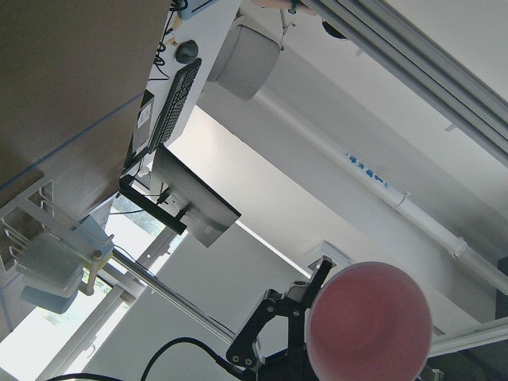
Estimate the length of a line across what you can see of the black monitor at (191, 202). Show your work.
Physical span ≈ 30.9 cm
Opposite edges: (152, 168), (224, 231)
Apparent span = √((224 − 152)² + (231 − 168)²) = 96 px
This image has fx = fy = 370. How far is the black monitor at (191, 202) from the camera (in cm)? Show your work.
Distance from the camera = focal length × physical span / apparent span = 370 × 30.9 / 96 = 119.1 cm
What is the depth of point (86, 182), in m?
0.869
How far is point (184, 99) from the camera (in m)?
1.430
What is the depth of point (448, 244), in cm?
261.9
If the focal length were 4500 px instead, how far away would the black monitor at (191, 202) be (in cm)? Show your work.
Distance from the camera = focal length × physical span / apparent span = 4500 × 30.9 / 96 = 1448.4 cm
